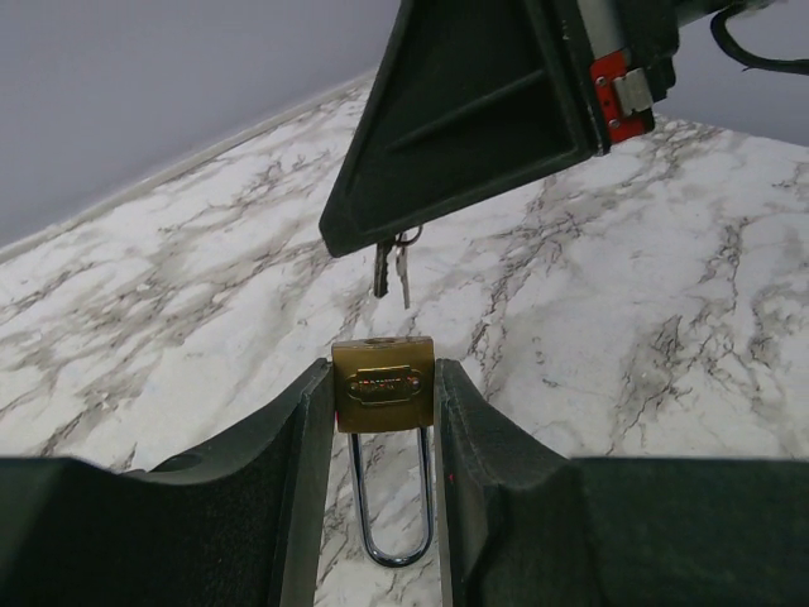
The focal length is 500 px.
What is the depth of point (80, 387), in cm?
33.6
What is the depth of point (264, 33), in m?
0.595
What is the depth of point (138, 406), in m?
0.320
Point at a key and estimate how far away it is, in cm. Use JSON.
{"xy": [383, 249], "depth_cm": 16.0}
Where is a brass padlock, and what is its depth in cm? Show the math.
Pixel: (383, 373)
Opposite edges: (382, 337), (387, 431)
Size in the image = sqrt((387 - 382)^2 + (431 - 337)^2) = 94 px
Real size: about 2.7 cm
Depth = focal length * real size / size in the image = 500 * 2.7 / 94 = 14.4 cm
